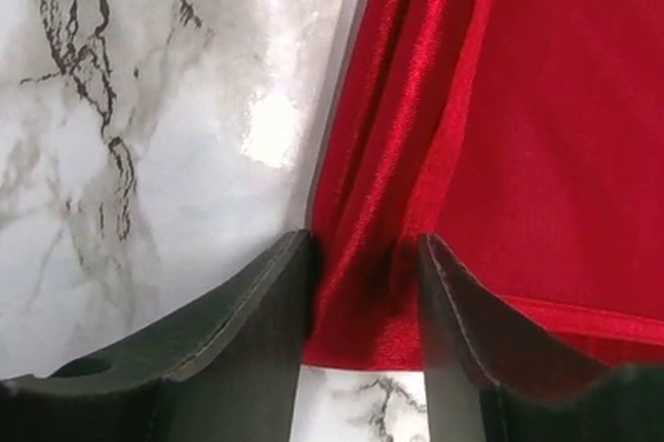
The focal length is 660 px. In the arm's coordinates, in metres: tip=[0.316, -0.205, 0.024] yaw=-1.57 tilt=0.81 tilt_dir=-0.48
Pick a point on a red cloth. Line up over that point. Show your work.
Red cloth: at (631, 39)
Spot straight below the gripper: (350, 250)
Error right in the image ~ 0.089 m
Error up in the image ~ 0.048 m
Image right, in the arm's axes = (cos(yaw), sin(yaw)) = (cos(-1.57), sin(-1.57)) = (0.001, -1.000)
Image up, in the arm's axes = (-sin(yaw), cos(yaw)) = (1.000, 0.001)
Move = error right * image right + error up * image up = 0.089 * (0.001, -1.000) + 0.048 * (1.000, 0.001) = (0.048, -0.089) m
Target = tip + move = (0.316, -0.205) + (0.048, -0.089) = (0.364, -0.294) m
Distance to move = sqrt(0.048**2 + (-0.089)**2) = 0.101 m
Lined up before moving (within 0.02 m)? 0.101 >= 0.02, so no
